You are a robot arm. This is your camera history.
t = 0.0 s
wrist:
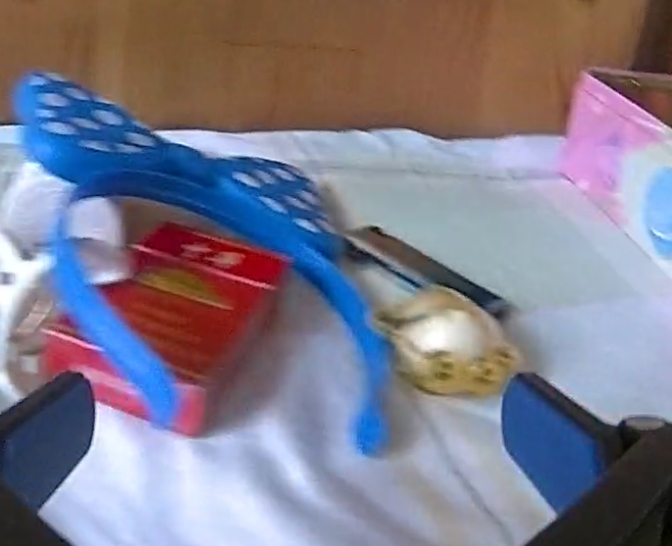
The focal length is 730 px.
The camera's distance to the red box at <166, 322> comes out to 23.3 cm.
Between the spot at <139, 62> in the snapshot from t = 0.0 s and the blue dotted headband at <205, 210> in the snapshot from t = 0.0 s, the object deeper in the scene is the spot at <139, 62> in the snapshot from t = 0.0 s.
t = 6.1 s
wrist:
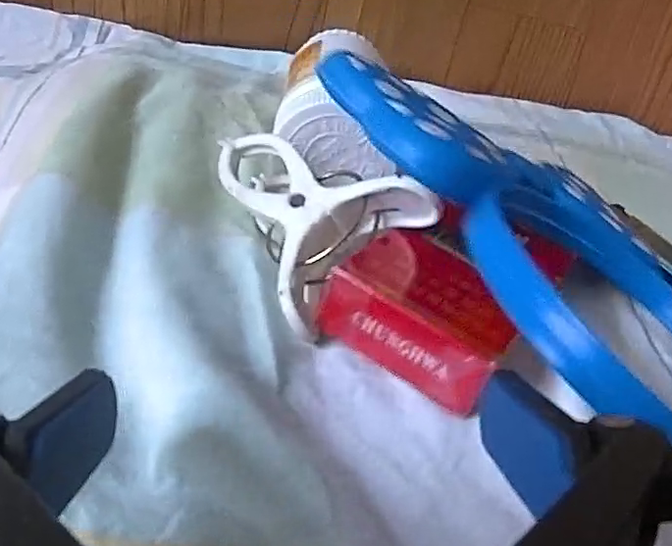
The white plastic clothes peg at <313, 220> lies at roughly 22.7 cm from the camera.
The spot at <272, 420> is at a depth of 18.3 cm.
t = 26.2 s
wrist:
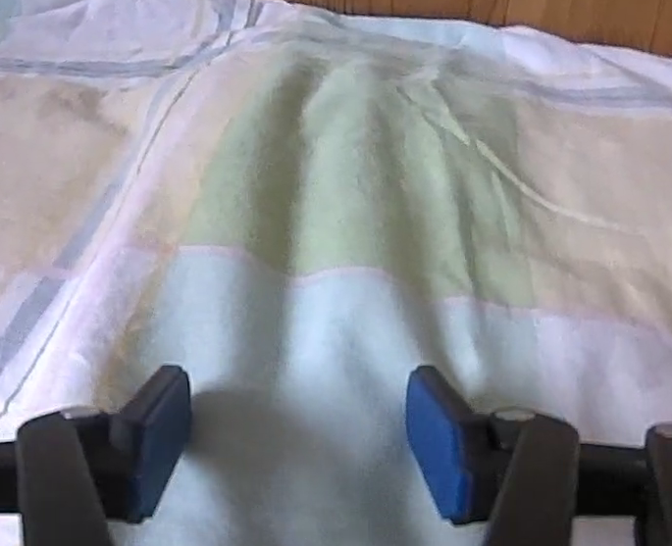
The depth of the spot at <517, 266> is 21.1 cm.
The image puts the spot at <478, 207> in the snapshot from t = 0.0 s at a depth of 40.2 cm.
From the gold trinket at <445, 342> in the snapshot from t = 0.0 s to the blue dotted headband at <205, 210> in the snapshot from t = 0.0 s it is 11.5 cm.
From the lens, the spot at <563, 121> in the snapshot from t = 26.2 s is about 28.6 cm away.
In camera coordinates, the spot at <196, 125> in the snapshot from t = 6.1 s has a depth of 31.1 cm.
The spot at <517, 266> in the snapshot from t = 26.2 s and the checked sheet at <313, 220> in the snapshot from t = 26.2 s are 6.2 cm apart.
